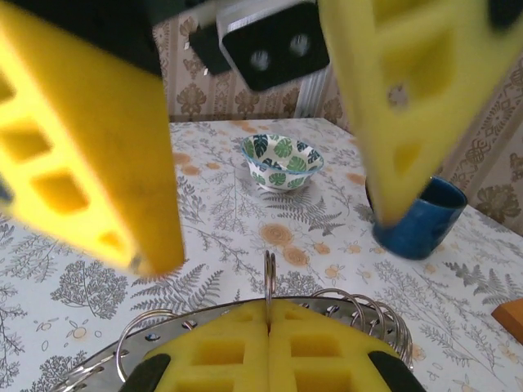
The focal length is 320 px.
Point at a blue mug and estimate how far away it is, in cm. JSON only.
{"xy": [417, 221], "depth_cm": 36.3}
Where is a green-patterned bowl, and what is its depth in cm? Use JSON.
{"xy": [282, 160], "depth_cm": 51.7}
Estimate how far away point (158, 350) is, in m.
0.065
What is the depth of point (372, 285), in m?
0.347
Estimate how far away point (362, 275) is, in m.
0.357
